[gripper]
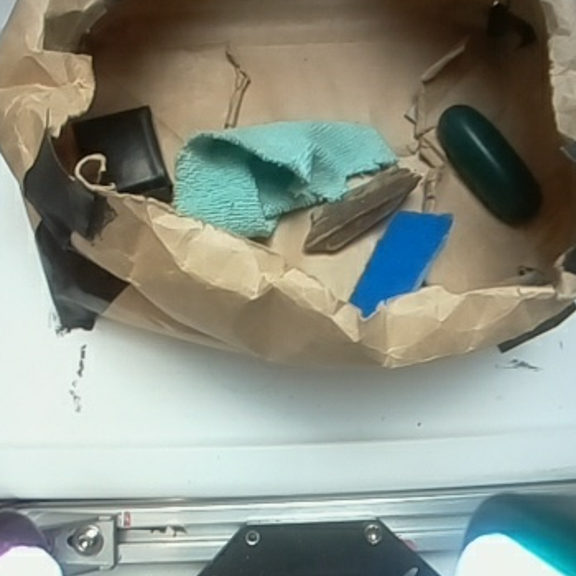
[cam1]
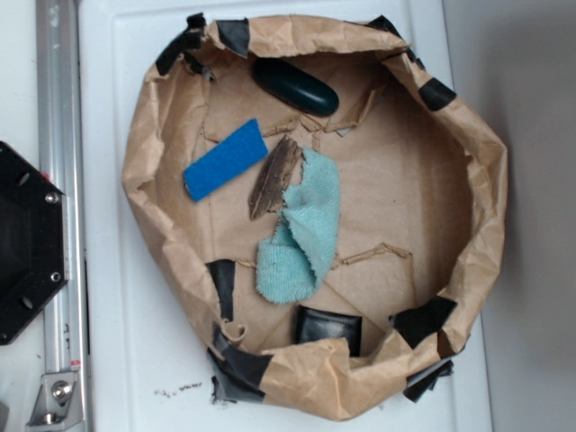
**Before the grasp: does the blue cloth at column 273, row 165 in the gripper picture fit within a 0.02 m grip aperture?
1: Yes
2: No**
2

